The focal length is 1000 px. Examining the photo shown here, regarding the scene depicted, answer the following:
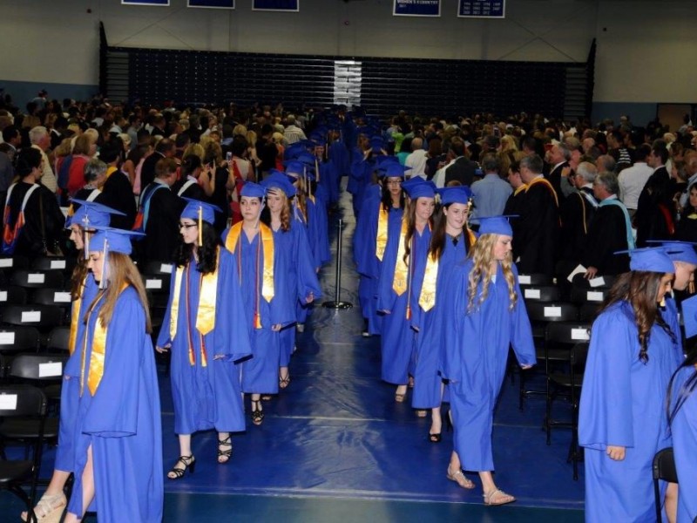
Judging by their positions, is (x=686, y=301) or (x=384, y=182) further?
(x=384, y=182)

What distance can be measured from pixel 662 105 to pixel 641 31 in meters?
2.22

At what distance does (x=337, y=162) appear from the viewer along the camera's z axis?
20656 millimetres

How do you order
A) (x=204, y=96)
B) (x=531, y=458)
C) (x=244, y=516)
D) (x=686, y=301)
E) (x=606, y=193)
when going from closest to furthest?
(x=686, y=301) → (x=244, y=516) → (x=531, y=458) → (x=606, y=193) → (x=204, y=96)

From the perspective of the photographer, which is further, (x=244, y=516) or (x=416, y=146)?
(x=416, y=146)

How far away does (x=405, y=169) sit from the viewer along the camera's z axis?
32.9 feet

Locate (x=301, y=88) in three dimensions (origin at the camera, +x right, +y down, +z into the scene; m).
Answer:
(-1.43, -5.21, 30.05)

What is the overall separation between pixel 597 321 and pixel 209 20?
26363 mm

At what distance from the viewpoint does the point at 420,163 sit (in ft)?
47.6

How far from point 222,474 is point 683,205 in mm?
6002

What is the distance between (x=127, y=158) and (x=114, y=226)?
2.75 meters

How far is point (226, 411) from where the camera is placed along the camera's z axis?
6.69 metres

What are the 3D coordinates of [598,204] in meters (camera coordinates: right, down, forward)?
(2.43, -0.56, 9.72)

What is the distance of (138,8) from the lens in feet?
97.0

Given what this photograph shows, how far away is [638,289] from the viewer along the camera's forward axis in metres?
5.10

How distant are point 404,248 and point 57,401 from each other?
9.83 ft

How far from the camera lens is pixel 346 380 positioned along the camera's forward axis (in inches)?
360

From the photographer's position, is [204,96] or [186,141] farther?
[204,96]

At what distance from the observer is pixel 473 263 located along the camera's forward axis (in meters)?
6.28

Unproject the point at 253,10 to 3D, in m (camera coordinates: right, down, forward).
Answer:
(-2.86, -7.50, 29.88)

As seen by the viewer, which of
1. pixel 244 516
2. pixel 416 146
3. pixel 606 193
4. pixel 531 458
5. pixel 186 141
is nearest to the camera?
pixel 244 516

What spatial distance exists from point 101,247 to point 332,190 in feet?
45.8

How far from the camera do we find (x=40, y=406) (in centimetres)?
572
